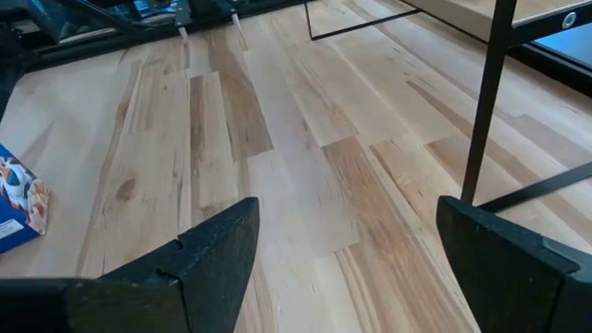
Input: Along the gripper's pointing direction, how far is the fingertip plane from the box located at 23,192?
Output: 16.4 centimetres
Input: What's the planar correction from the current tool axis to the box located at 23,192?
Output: Left by 28.2 centimetres, then down by 8.0 centimetres
